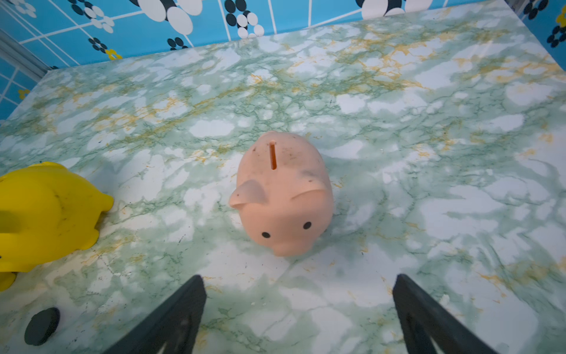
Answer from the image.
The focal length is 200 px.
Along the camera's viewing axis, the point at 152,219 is 282 mm out.
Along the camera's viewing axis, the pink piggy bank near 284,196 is 161 mm out.
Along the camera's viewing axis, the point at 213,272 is 237 mm out.
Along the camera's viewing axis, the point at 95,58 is 543 mm out.
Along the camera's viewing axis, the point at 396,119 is 301 mm out.
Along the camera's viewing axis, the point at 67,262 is 270 mm out.
